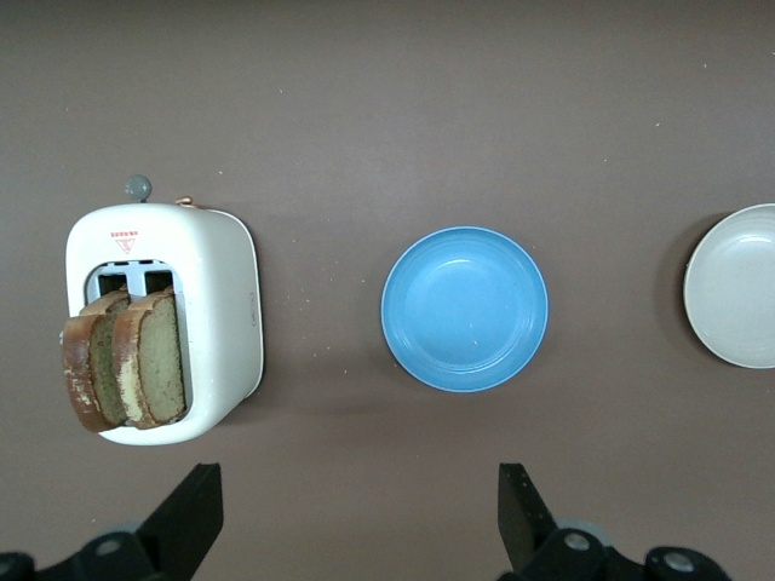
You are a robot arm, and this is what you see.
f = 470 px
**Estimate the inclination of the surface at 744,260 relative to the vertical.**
89°

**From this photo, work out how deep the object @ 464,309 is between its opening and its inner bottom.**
0.017 metres

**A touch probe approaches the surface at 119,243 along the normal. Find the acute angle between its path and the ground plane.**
85°

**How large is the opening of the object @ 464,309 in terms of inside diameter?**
0.187 metres

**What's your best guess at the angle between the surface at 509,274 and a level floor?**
13°

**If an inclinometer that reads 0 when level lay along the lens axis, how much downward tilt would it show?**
85°

